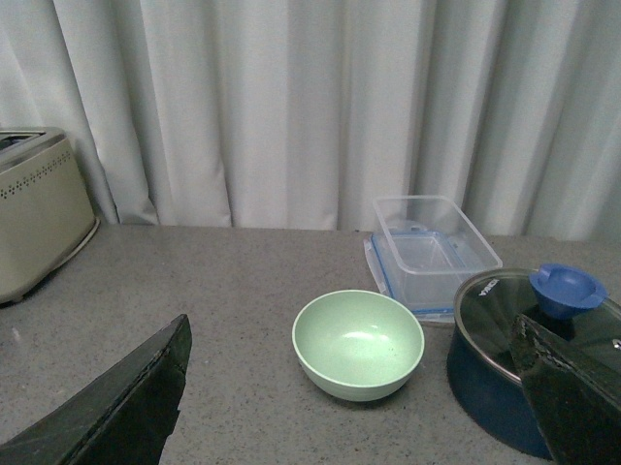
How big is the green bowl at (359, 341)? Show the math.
Physical size ≈ 12.8 cm
Edges: (294, 345), (423, 345)
Size in the image = 423 − 294 = 129 px
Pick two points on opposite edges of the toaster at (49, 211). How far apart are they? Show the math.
Physical size ≈ 22.1 cm
Edges: (49, 128), (49, 273)
Size in the image = 273 − 128 = 145 px
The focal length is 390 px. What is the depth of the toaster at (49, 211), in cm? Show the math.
Depth = focal length × physical size / size in the image = 390 × 22.1 / 145 = 59.4 cm
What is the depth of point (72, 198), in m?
0.614
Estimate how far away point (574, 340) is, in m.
0.336
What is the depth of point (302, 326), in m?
0.410
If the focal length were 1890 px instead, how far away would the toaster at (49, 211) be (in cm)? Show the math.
Depth = focal length × physical size / size in the image = 1890 × 22.1 / 145 = 288.1 cm
